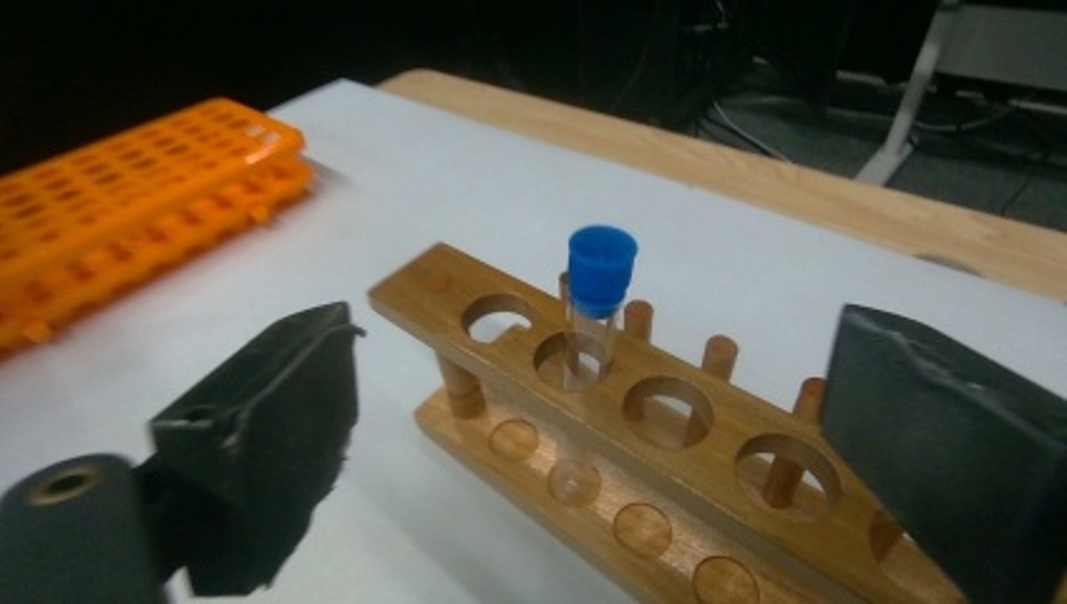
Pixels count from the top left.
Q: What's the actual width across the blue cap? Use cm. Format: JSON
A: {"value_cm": 1.4}
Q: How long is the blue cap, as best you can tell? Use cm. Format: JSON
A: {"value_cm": 2.2}
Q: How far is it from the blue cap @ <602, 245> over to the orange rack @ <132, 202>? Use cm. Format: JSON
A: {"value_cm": 32.4}
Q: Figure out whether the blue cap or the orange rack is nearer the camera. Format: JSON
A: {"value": "blue cap"}
